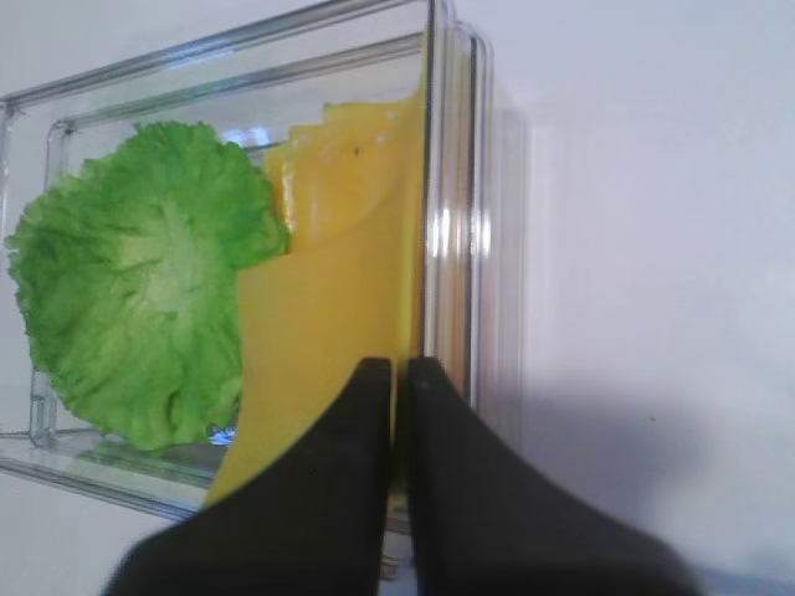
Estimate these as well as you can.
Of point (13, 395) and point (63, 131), point (63, 131) is higher.
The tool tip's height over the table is 0.078 m.
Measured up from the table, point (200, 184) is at 0.036 m.
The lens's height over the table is 0.185 m.
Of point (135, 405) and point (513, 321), point (513, 321) is lower.
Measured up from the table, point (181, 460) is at 0.036 m.
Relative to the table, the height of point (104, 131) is 0.040 m.
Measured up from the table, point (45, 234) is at 0.054 m.
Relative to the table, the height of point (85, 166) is 0.041 m.
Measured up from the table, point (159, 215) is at 0.032 m.
